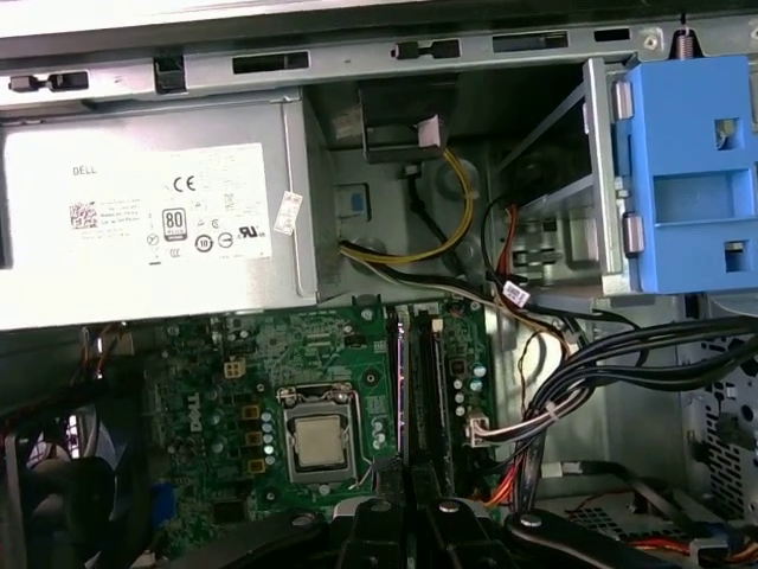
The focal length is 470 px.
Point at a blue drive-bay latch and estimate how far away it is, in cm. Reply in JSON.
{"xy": [687, 177], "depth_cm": 16.5}
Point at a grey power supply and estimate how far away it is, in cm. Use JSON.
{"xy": [155, 224], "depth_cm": 17.5}
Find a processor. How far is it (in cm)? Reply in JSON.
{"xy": [316, 441], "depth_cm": 31.1}
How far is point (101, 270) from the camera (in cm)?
17.5
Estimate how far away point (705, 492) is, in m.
0.327
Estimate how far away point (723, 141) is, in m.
0.165
